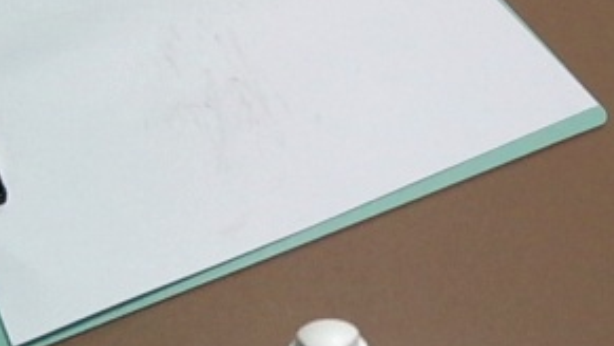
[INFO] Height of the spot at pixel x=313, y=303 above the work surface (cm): 0.0
